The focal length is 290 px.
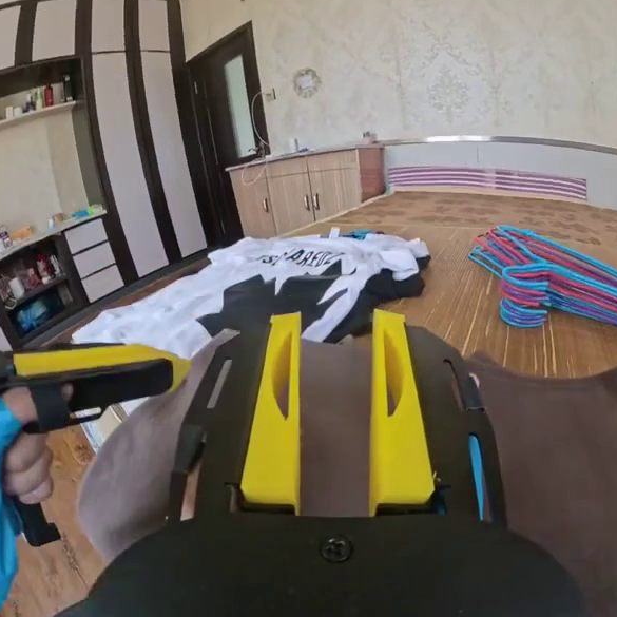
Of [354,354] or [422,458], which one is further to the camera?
[354,354]

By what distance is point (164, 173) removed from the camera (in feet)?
9.012

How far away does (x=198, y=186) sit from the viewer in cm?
306.2

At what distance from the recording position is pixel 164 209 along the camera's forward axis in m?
2.836

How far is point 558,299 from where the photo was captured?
38.2 centimetres

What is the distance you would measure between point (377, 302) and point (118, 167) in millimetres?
3025

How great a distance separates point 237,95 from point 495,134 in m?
2.377

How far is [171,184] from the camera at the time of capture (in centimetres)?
283.8

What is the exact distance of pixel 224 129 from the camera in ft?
9.099

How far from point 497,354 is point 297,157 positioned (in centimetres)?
193.1

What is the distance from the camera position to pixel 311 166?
6.077ft

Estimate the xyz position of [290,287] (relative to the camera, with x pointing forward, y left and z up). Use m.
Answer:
(0.577, 0.035, 0.042)

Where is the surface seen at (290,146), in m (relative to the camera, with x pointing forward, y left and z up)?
(2.348, 0.177, 1.403)

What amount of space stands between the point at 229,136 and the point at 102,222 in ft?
4.993

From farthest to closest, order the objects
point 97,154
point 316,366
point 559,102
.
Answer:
point 97,154 → point 559,102 → point 316,366

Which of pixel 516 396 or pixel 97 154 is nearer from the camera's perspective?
pixel 516 396

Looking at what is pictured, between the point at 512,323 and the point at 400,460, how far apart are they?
0.426m

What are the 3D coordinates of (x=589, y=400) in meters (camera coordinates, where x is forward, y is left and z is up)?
(0.194, -0.270, -0.088)

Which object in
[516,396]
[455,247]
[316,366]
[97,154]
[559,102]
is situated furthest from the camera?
[97,154]

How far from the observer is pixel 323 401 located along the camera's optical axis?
0.907 feet

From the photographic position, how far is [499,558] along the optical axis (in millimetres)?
35

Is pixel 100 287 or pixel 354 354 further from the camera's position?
pixel 100 287

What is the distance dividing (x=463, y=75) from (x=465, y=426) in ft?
7.153
